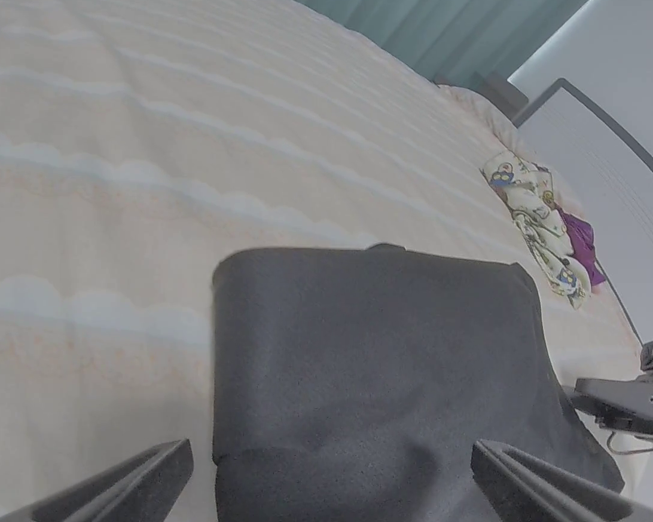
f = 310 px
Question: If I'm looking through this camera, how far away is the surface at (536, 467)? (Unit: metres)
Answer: ~0.057 m.

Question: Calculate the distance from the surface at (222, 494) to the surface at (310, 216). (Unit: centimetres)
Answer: ~15.5 cm.

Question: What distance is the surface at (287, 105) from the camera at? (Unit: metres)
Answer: ~0.276 m.

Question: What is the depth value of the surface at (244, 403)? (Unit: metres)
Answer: ~0.086 m.

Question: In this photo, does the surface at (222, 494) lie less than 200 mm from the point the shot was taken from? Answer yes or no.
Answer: Yes.

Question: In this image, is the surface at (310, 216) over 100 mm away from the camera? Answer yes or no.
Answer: Yes.

